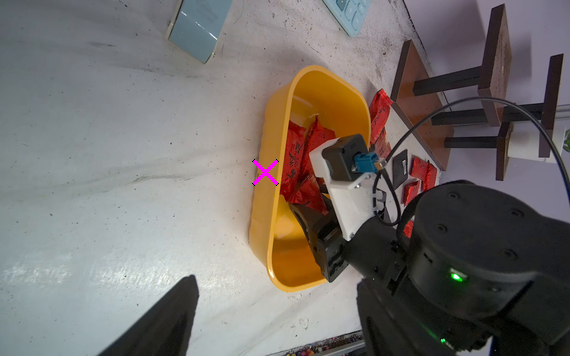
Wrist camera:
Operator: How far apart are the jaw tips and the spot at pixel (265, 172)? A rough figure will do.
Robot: 146mm
